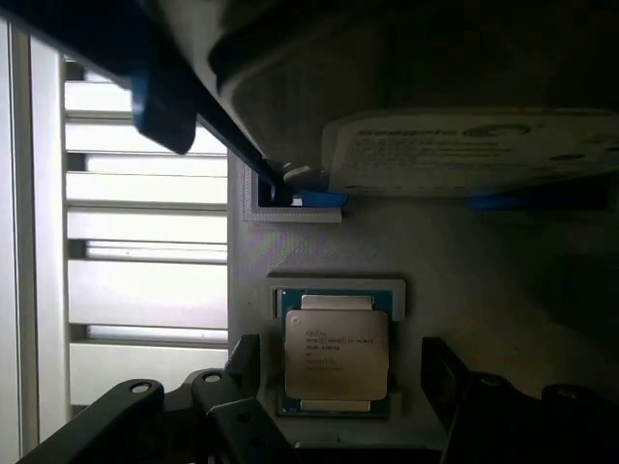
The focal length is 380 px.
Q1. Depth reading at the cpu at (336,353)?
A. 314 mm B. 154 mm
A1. B

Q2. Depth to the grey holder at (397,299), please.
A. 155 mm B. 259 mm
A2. A

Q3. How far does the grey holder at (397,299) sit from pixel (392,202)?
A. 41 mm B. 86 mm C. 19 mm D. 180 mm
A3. A

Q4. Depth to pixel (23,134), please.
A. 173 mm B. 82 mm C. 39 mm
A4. A

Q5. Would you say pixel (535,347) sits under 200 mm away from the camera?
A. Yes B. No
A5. A

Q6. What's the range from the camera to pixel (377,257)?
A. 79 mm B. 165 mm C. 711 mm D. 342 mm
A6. B

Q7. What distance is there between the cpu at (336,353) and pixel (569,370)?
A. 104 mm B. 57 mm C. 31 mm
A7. A

